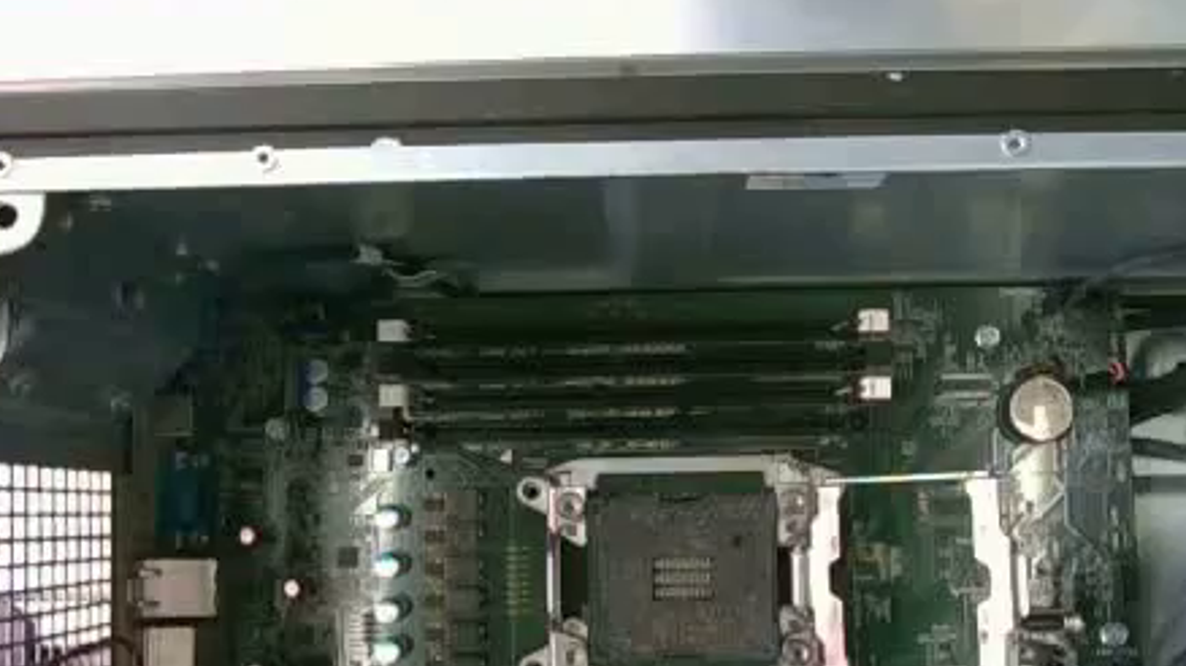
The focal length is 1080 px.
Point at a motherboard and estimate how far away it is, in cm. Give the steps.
Location: (472, 507)
Endpoints: (217, 615), (1130, 611)
Apparent size = √((1130 - 217)² + (615 - 611)²) = 913 px
True size ≈ 28.3 cm
Depth = focal length × true size / apparent size = 1080 × 28.3 / 913 = 33.5 cm
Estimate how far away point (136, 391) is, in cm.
28.6
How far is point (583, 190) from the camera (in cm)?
24.1
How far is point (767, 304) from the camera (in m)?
0.342
